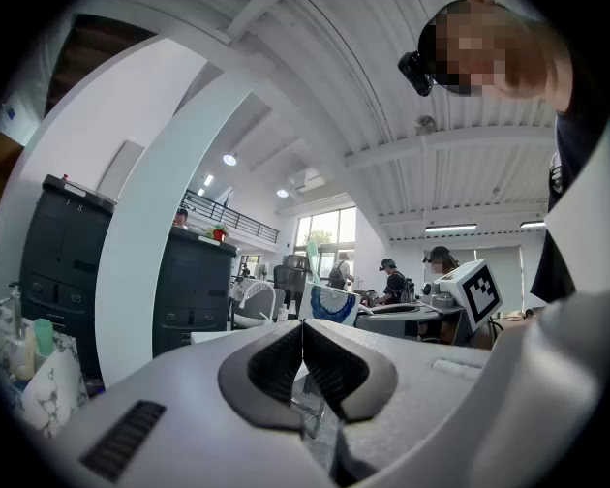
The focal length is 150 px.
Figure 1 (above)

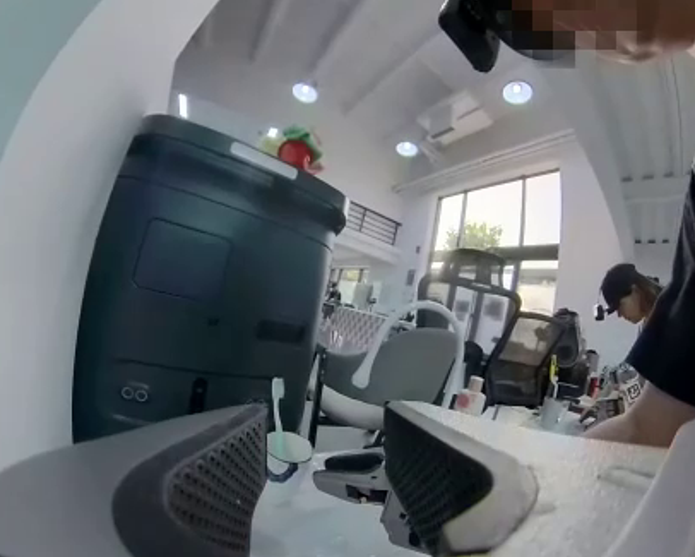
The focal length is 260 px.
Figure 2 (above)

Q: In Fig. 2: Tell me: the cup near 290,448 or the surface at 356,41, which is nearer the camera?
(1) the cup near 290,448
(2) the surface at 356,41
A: 1
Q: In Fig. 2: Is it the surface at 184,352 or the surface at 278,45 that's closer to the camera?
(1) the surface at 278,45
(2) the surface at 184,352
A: 2
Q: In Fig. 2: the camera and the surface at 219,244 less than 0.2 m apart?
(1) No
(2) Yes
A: 1
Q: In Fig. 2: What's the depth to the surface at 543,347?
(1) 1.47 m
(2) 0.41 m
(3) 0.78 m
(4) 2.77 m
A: 1
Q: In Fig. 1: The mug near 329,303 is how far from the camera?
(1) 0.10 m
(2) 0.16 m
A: 2
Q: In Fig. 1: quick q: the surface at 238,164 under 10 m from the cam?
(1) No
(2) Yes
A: 2
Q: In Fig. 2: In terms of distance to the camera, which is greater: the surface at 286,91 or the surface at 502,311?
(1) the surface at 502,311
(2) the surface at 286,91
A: 2
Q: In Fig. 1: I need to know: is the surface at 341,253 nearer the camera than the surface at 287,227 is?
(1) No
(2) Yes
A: 2
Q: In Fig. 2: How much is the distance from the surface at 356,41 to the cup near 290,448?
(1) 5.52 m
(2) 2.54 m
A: 1
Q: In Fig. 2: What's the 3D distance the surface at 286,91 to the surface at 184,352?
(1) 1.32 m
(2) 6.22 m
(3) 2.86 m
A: 2
